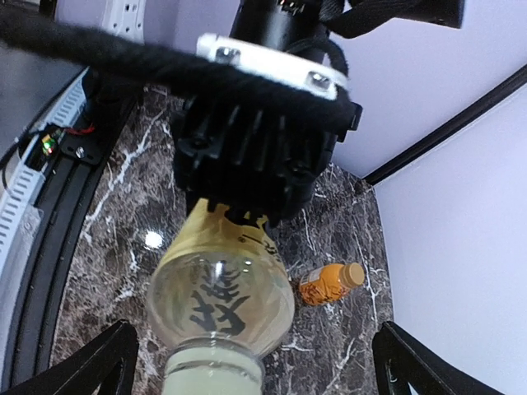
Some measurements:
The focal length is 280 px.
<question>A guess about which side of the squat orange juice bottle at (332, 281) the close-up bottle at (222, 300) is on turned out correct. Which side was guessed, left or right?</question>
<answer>left</answer>
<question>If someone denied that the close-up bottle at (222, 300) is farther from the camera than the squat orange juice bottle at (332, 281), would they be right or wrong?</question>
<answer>right</answer>
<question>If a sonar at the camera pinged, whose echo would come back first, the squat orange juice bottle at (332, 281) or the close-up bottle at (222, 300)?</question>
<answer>the close-up bottle</answer>
